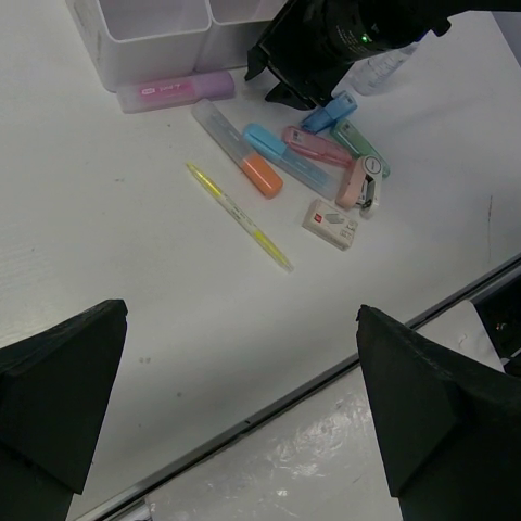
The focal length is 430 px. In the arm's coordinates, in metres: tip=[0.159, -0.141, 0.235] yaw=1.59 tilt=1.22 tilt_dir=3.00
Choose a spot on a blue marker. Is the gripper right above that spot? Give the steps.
Blue marker: at (259, 138)
Where the gripper would land: (142, 359)
Error right in the picture ≈ 0.095 m
Error up in the picture ≈ 0.221 m
Picture right, in the arm's axes = (cos(yaw), sin(yaw)) = (cos(1.59), sin(1.59)) = (-0.019, 1.000)
Picture up, in the arm's axes = (-sin(yaw), cos(yaw)) = (-1.000, -0.019)
Move = error right × picture right + error up × picture up = 0.095 × (-0.019, 1.000) + 0.221 × (-1.000, -0.019) = (-0.223, 0.091) m
Target = tip + move = (0.159, -0.141) + (-0.223, 0.091) = (-0.064, -0.050) m
Length of the move = √((-0.223)² + 0.091²) = 0.241 m
Lined up (within 0.02 m)? 0.241 ≥ 0.02, so no
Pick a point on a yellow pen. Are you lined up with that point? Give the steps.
Yellow pen: at (204, 179)
Where the gripper would land: (142, 359)
Error right in the picture ≈ 0.043 m
Error up in the picture ≈ 0.170 m
Picture right, in the arm's axes = (cos(yaw), sin(yaw)) = (cos(1.59), sin(1.59)) = (-0.019, 1.000)
Picture up, in the arm's axes = (-sin(yaw), cos(yaw)) = (-1.000, -0.019)
Move = error right × picture right + error up × picture up = 0.043 × (-0.019, 1.000) + 0.170 × (-1.000, -0.019) = (-0.171, 0.040) m
Target = tip + move = (0.159, -0.141) + (-0.171, 0.040) = (-0.012, -0.101) m
Length of the move = √((-0.171)² + 0.040²) = 0.176 m
Lined up (within 0.02 m)? 0.176 ≥ 0.02, so no
